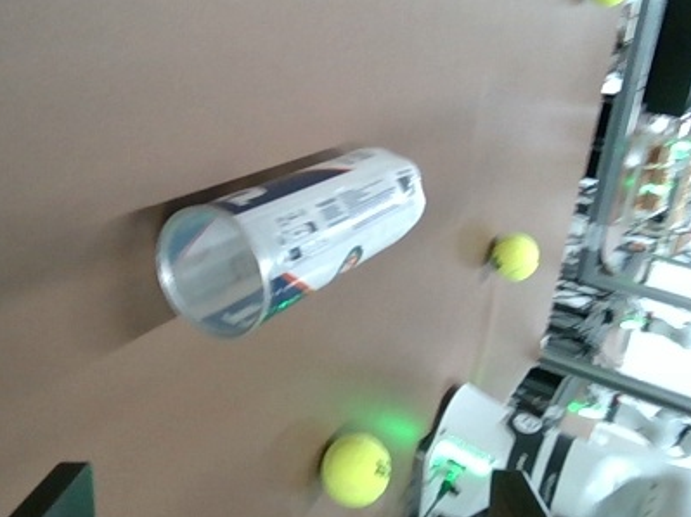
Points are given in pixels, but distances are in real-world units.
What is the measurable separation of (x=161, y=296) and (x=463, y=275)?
22.73 inches

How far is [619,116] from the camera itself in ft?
6.74

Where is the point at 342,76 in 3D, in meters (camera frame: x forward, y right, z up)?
(0.493, -0.003, 0.134)

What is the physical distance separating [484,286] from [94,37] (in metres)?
0.80

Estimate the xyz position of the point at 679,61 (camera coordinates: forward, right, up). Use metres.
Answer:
(1.926, 0.960, 0.567)

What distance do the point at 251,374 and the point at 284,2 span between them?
0.858 ft

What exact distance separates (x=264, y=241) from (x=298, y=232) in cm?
2.9

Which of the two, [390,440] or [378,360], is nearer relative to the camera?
[378,360]

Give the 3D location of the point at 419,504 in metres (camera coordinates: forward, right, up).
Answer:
(0.997, 0.110, -0.364)

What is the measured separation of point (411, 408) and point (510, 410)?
0.662 feet

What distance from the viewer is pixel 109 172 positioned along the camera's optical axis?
1.074 ft

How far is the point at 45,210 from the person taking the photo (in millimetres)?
301

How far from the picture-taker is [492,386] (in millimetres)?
1266

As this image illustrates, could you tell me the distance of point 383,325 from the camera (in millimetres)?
702

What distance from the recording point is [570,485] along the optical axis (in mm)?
906

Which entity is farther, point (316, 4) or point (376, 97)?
point (376, 97)

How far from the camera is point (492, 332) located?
114.4 centimetres

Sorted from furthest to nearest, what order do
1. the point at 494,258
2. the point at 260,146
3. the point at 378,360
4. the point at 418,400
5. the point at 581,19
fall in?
the point at 581,19
the point at 494,258
the point at 418,400
the point at 378,360
the point at 260,146

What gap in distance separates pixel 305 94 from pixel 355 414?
1.210 feet

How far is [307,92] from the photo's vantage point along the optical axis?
459 mm

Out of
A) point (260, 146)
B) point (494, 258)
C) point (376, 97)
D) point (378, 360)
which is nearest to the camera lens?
point (260, 146)

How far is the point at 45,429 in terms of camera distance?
0.34 m

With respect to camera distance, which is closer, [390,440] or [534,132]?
[390,440]
